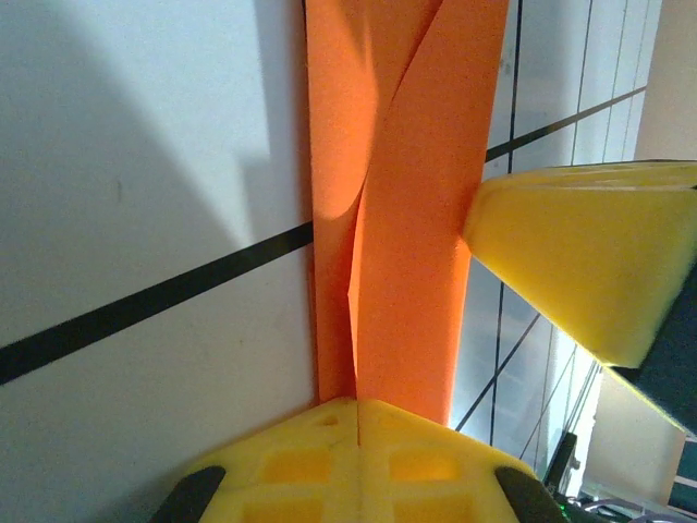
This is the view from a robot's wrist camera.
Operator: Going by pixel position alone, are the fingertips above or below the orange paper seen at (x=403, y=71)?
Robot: below
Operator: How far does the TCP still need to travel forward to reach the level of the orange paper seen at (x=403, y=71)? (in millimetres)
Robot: 26 mm
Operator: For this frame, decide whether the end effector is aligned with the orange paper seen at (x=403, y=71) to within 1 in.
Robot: no
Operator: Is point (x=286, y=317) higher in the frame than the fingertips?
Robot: yes
